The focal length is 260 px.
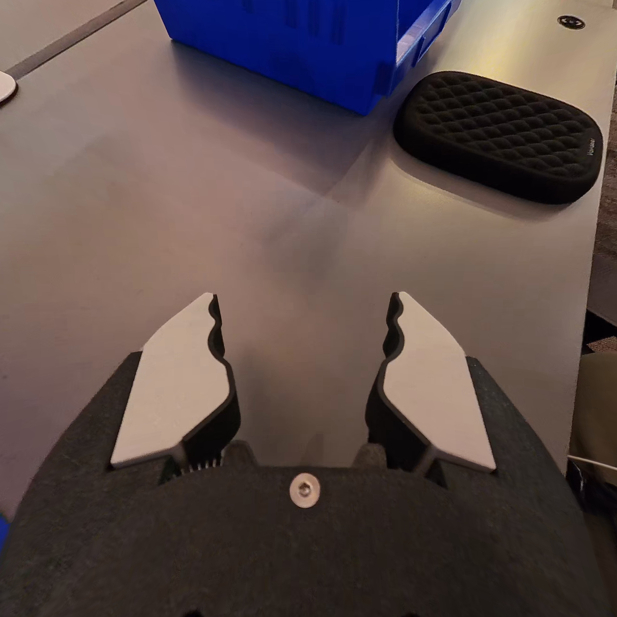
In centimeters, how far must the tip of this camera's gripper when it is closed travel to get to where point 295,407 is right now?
7.4

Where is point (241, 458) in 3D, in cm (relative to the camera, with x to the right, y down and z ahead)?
(-1.5, 3.3, 5.7)

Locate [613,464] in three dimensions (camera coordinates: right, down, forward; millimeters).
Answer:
(190, 97, 161)

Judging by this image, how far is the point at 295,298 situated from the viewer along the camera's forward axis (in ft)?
0.63

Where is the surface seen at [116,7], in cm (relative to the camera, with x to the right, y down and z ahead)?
(-24.9, -39.0, 33.6)

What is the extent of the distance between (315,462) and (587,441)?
6.93 inches

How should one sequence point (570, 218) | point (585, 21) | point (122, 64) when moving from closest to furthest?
1. point (570, 218)
2. point (122, 64)
3. point (585, 21)

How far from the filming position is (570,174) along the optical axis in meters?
0.22

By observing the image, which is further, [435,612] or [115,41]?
[115,41]

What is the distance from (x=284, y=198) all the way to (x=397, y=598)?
0.24 m

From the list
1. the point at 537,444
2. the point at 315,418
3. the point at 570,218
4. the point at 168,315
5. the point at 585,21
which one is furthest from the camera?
the point at 585,21

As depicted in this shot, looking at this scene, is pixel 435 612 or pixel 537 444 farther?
pixel 537 444

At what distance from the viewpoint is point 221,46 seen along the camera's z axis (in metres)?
0.28

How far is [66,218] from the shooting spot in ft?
0.69

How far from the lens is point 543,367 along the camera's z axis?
0.579ft

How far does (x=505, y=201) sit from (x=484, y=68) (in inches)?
8.12

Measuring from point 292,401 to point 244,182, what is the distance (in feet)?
0.62

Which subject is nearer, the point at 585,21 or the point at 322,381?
the point at 322,381

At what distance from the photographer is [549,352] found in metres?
0.18

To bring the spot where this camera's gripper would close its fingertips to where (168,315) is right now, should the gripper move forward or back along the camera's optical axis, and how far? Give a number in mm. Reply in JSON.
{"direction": "forward", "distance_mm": 39}

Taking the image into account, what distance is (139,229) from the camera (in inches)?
8.25

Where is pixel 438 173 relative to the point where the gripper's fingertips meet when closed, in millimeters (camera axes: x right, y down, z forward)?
(123, -118, 98)

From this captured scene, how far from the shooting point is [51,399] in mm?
160

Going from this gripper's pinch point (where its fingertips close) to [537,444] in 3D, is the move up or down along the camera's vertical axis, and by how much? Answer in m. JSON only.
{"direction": "down", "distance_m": 0.041}

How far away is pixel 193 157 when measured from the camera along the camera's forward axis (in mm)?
241

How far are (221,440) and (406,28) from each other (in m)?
0.49

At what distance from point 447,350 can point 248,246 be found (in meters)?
0.17
